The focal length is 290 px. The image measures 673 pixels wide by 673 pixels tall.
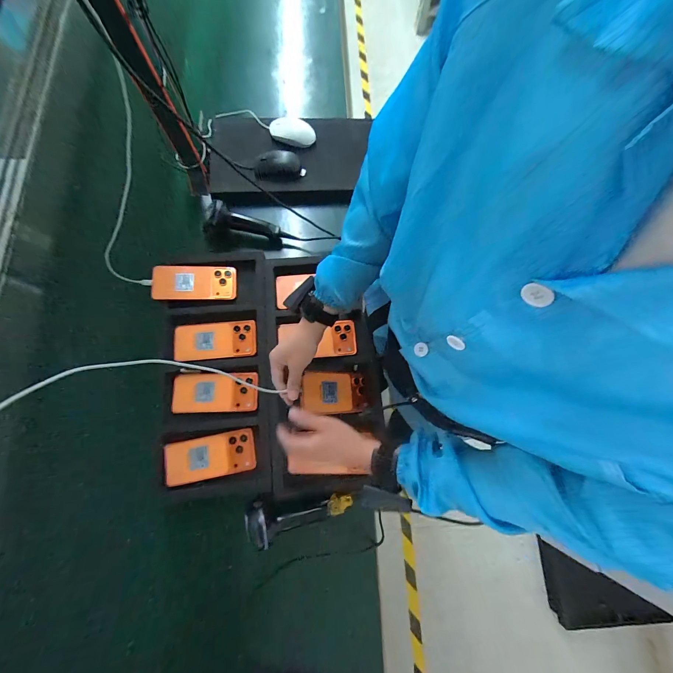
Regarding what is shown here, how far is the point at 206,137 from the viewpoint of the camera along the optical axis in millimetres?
697

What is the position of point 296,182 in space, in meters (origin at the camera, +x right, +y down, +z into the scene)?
(-0.095, -0.360, 0.687)

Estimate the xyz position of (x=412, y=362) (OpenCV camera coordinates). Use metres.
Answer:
(0.109, 0.038, 0.420)

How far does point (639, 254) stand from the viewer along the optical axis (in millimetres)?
151

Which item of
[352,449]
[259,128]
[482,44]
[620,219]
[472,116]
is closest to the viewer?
[620,219]

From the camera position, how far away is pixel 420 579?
1123 mm

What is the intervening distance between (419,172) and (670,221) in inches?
6.67

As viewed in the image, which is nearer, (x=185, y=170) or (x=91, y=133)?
(x=91, y=133)

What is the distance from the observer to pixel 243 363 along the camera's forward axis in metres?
0.590

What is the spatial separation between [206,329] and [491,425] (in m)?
0.539

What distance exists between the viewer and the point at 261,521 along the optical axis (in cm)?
48.6

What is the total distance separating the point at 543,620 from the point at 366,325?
1455mm

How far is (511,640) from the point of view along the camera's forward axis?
3.813 feet

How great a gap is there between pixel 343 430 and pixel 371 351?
21.6 cm

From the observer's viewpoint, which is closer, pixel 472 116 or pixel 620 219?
pixel 620 219

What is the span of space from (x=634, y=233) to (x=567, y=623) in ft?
5.077

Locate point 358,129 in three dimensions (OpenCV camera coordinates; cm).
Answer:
(5.6, -52.1, 73.8)

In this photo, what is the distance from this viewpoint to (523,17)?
0.161 metres

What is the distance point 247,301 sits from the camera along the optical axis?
0.630m

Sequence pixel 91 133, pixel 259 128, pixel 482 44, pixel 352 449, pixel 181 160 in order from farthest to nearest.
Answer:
1. pixel 259 128
2. pixel 181 160
3. pixel 91 133
4. pixel 352 449
5. pixel 482 44

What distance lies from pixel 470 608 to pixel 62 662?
4.485 ft

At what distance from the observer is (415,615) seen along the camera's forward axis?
108.3cm

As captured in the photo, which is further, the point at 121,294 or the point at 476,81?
the point at 121,294
